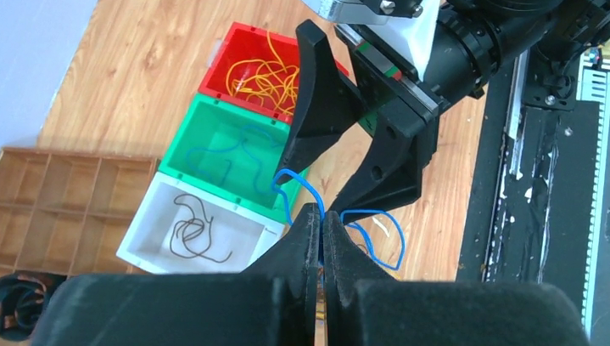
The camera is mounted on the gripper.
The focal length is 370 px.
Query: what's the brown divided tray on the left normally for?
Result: Sorting and storing small items
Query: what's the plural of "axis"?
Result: Axes
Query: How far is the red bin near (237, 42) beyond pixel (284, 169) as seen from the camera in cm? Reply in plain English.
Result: It's 27.9 cm farther away.
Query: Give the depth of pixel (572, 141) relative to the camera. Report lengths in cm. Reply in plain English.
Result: Depth: 49.0 cm.
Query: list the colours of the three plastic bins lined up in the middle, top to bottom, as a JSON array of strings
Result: ["red", "green", "white"]
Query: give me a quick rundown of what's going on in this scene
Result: A wrist camera looks down at a wood-look table where cords are sorted into coloured bins. The gripper at the bottom is at a loose blue cord, and another black robot arm reaches in from the upper right. A brown compartment tray sits on the left.
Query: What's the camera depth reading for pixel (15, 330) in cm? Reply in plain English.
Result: That's 48.8 cm.
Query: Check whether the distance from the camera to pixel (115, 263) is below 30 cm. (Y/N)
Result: N
